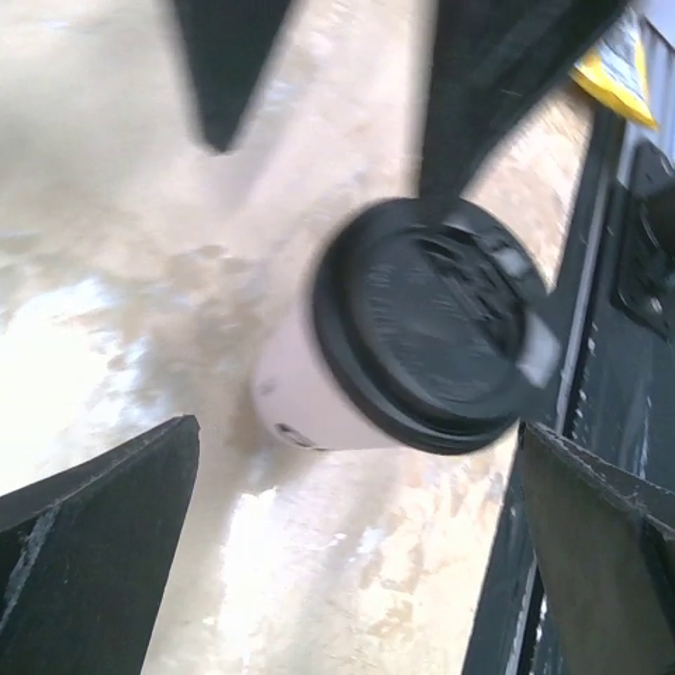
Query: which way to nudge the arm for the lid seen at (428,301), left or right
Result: right
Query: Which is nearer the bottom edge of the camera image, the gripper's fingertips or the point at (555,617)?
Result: the point at (555,617)
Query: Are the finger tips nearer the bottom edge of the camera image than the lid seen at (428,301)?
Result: yes
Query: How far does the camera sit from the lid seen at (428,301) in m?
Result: 0.169
